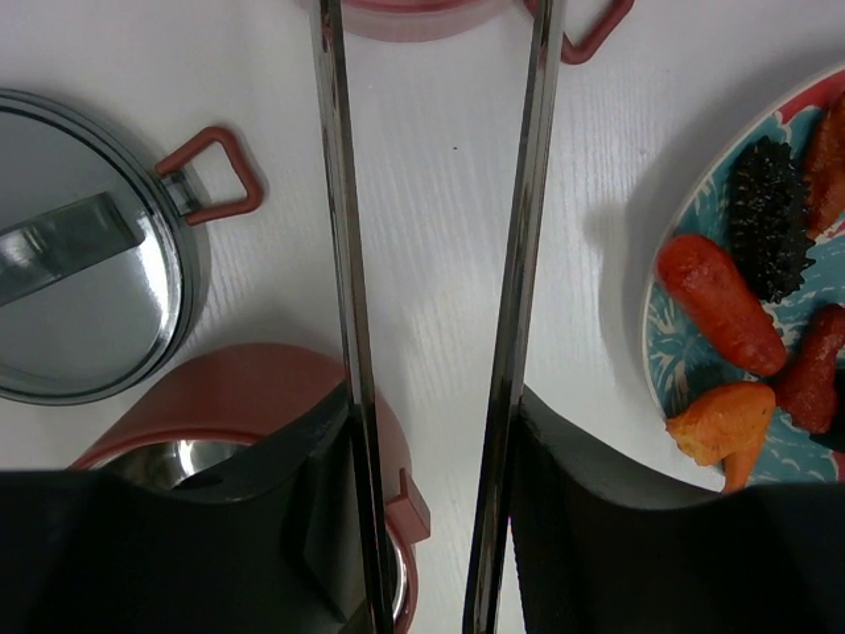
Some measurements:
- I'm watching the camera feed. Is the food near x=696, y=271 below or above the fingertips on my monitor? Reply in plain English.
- The food near x=696, y=271 appears above the fingertips in the picture.
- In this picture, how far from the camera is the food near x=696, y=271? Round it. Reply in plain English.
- The camera sees the food near x=696, y=271 at a depth of 0.20 meters.
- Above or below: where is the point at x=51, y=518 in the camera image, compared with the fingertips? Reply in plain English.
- The point at x=51, y=518 appears below the fingertips in the camera image.
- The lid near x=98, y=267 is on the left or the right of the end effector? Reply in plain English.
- With respect to the fingers, the lid near x=98, y=267 is located on the left.
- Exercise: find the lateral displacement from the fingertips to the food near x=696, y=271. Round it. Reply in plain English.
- Laterally, the food near x=696, y=271 lies away from the gripper tips by 0.10 meters to the right.
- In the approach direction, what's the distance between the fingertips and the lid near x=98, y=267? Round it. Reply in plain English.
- The along-axis distance from the fingertips to the lid near x=98, y=267 works out to 0.08 meters.
